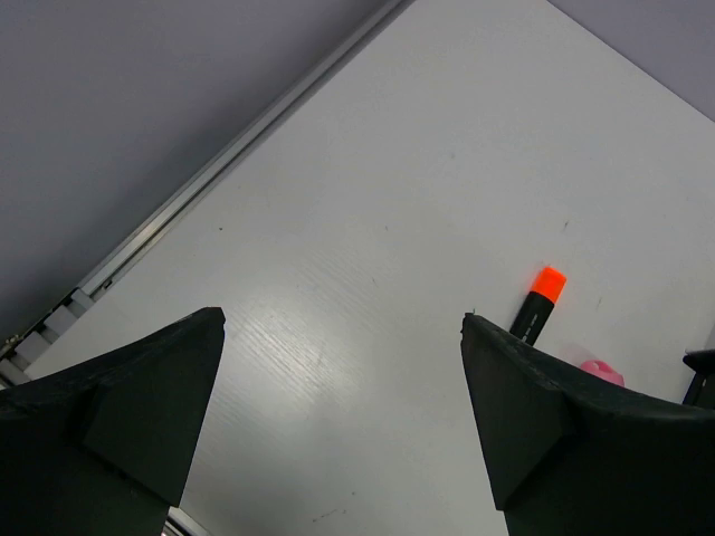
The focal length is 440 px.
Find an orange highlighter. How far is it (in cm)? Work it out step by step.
Pixel: (532, 317)
Opposite edges: (525, 298), (550, 311)
Size in pixels = sqrt((550 - 525)^2 + (311 - 298)^2) = 28 px
True size ≈ 2.6 cm
Depth = focal length * true size / size in pixels = 440 * 2.6 / 28 = 40.9 cm
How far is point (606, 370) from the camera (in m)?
0.392
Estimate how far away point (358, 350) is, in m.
0.394
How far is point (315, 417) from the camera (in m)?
0.373
